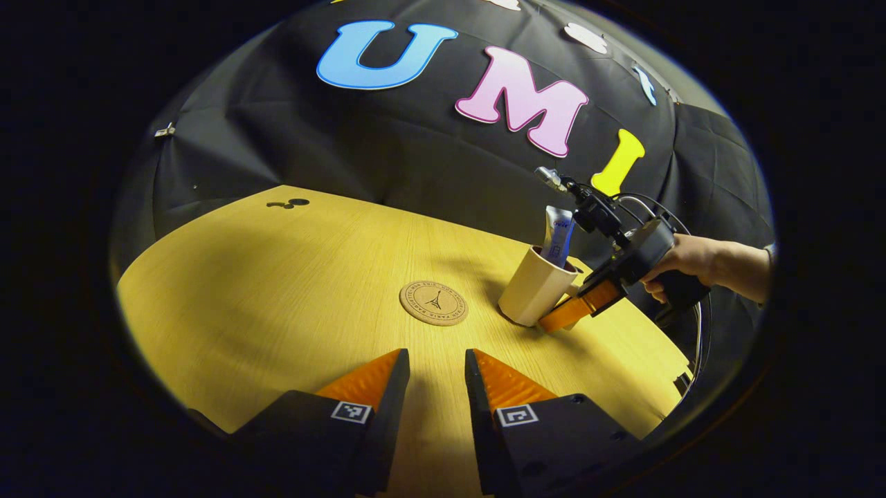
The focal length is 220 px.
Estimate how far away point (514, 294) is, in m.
0.29
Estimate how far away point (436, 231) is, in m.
0.54
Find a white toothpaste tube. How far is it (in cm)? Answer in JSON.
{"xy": [558, 216], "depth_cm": 26.5}
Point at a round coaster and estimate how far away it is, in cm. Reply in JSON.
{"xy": [432, 301], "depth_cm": 26.7}
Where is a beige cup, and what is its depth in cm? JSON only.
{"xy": [540, 284], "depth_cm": 26.3}
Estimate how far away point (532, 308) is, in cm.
27.5
